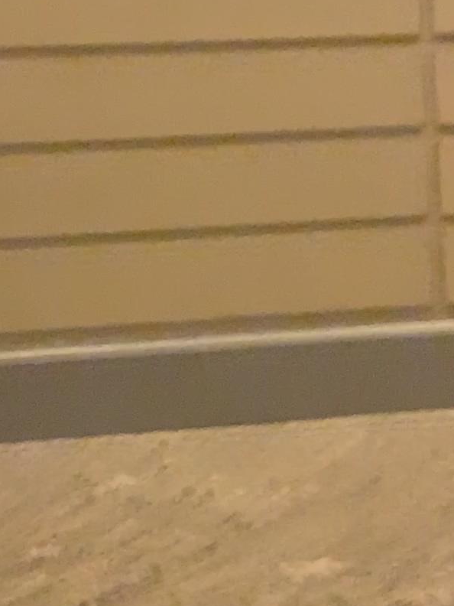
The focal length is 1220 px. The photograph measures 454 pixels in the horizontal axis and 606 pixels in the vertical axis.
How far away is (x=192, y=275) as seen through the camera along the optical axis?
13.0 ft

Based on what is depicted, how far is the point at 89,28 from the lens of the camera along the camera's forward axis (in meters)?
3.87

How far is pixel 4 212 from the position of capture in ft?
12.6

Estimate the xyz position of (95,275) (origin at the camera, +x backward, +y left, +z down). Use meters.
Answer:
(-3.91, 0.42, -0.09)

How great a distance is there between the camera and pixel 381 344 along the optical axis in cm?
404

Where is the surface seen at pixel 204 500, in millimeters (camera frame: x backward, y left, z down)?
(-2653, 49, 426)

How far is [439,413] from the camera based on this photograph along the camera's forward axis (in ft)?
11.9

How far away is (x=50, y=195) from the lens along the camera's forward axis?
387 centimetres

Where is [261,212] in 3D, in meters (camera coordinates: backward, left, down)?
(-4.01, -0.11, -0.29)

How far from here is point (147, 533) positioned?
2.37 metres

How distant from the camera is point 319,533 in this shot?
7.47ft

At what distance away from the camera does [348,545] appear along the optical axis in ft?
7.15
